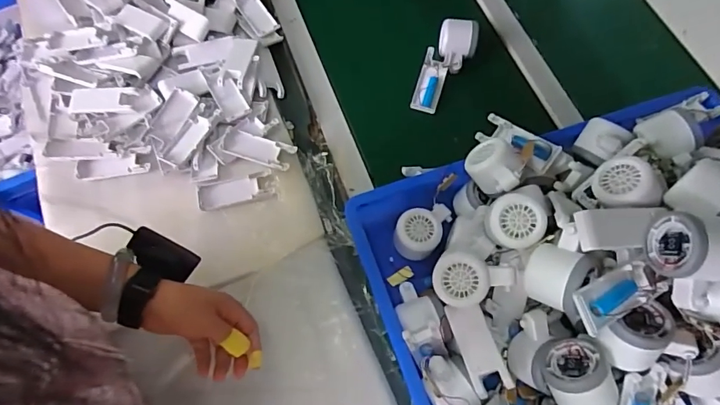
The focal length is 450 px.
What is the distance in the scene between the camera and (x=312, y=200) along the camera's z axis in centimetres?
63.2

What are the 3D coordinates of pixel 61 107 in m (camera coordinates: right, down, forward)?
(-0.439, -0.139, 0.662)

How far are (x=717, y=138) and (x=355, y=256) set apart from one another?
488 millimetres

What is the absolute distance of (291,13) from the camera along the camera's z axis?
757 millimetres

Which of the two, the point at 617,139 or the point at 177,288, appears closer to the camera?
the point at 177,288

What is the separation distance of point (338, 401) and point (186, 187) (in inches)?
13.70

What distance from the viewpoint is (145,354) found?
527 mm

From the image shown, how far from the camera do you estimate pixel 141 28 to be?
2.292 ft

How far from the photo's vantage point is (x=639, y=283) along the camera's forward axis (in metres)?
0.417

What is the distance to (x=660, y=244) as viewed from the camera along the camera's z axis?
41.1cm

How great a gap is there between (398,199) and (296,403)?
0.276 meters

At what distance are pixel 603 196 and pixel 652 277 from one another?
0.089 m

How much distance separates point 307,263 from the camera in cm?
59.1

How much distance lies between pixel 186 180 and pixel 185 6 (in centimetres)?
28.3

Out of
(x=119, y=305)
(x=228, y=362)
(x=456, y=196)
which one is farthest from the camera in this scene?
(x=456, y=196)

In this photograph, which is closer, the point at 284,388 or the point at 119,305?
the point at 119,305

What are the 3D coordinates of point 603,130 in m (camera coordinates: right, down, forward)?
(0.295, -0.087, 0.545)

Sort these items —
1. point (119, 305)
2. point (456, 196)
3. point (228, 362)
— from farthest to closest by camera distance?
1. point (456, 196)
2. point (228, 362)
3. point (119, 305)

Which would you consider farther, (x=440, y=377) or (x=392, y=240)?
(x=392, y=240)

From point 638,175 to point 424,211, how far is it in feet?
0.771

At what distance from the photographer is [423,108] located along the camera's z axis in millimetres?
688

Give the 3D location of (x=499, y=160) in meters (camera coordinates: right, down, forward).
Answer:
(0.159, -0.048, 0.513)

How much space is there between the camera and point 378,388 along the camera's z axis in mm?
541
